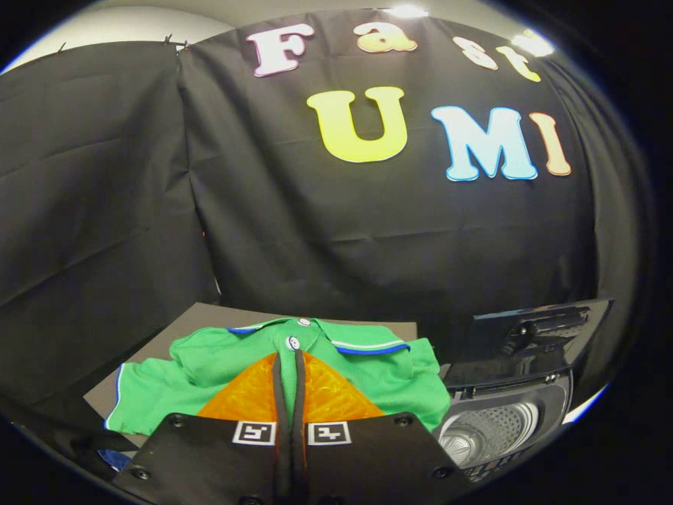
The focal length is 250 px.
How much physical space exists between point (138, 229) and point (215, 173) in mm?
346

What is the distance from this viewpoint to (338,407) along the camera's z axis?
8.4cm

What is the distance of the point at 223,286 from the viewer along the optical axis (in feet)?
2.948

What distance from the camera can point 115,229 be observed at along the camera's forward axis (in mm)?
518

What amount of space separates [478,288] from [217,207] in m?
1.037

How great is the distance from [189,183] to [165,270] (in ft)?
1.189

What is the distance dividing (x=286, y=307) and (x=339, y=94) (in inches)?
37.39

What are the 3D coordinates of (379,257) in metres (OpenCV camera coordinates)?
(0.155, 0.021, 0.882)

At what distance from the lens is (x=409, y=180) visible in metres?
0.790

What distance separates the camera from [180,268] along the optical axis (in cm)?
73.0

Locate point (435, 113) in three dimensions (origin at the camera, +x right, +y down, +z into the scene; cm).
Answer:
(37.2, -54.4, 69.1)

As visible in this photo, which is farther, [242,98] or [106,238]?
[242,98]

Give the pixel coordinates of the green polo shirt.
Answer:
(379, 376)

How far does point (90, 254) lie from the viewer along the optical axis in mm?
446

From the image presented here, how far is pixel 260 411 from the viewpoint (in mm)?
75

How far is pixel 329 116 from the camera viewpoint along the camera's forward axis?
2.430ft

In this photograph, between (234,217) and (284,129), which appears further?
(234,217)

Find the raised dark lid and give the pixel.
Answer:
[524, 337]

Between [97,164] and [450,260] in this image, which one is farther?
[450,260]
